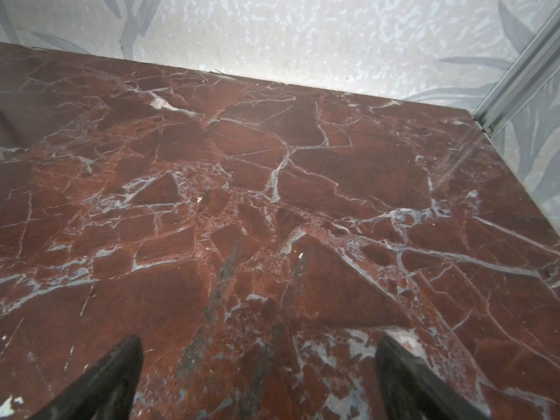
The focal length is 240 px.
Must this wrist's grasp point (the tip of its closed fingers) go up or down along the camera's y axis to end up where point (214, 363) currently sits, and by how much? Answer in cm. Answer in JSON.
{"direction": "down", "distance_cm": 3.7}

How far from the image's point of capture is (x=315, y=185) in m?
0.245

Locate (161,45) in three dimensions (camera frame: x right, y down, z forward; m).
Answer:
(-0.196, -0.253, 0.372)

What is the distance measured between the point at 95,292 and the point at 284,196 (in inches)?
6.58

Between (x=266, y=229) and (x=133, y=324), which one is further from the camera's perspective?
(x=266, y=229)

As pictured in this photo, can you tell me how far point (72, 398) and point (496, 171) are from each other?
402mm

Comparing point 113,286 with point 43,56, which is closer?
point 113,286

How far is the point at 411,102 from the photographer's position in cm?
38.2

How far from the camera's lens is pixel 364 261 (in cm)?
20.2

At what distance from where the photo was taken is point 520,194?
0.935 ft

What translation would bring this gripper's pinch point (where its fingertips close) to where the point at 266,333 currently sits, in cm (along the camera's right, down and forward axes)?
(0.2, 2.5, 6.3)

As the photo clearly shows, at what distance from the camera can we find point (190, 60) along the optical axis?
0.386 meters

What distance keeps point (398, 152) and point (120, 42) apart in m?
0.456

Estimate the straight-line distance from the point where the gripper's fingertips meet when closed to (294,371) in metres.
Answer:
0.071

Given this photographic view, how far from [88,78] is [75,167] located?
17.6cm

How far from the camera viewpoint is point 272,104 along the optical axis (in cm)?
32.7

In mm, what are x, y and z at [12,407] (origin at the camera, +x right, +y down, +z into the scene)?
(-143, 99, 111)

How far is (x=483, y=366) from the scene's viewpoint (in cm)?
16.9

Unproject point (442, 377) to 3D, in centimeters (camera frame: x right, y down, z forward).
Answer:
(10.1, 9.9, 16.0)

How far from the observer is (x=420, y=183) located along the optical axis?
27.1 cm

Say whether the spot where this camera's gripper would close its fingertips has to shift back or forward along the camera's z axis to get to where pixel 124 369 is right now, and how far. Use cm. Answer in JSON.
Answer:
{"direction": "back", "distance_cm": 1.7}

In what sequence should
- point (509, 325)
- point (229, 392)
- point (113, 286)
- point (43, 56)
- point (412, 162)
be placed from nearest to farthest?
point (229, 392)
point (113, 286)
point (509, 325)
point (412, 162)
point (43, 56)

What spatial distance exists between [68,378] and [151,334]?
0.047m

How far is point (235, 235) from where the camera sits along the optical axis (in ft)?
0.645

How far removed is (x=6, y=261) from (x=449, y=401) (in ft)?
0.846

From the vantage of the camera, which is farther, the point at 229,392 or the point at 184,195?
the point at 184,195

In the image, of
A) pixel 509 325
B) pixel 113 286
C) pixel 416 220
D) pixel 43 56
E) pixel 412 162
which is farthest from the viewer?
pixel 43 56
